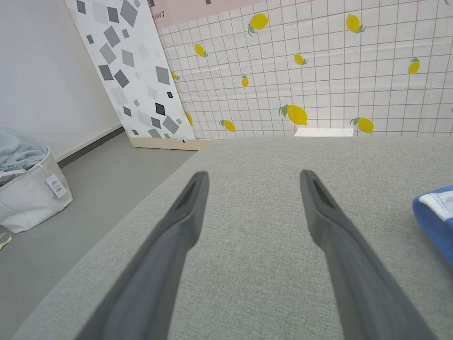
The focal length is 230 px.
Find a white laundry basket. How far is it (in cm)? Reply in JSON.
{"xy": [20, 203], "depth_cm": 100.1}
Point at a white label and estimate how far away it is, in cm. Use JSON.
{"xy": [54, 183], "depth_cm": 109.2}
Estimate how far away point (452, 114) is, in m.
0.738
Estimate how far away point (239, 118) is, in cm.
110.1
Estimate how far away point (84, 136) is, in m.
1.691
